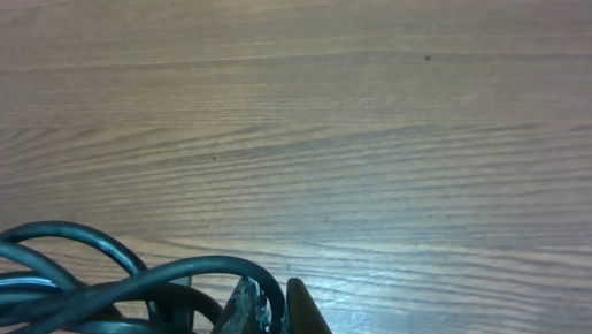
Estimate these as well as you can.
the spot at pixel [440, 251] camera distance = 0.31m
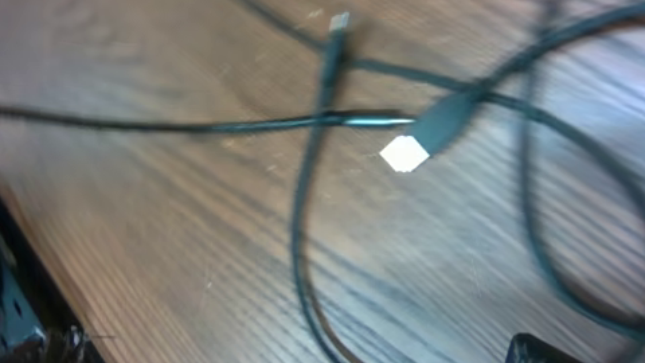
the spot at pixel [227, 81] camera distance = 0.25m
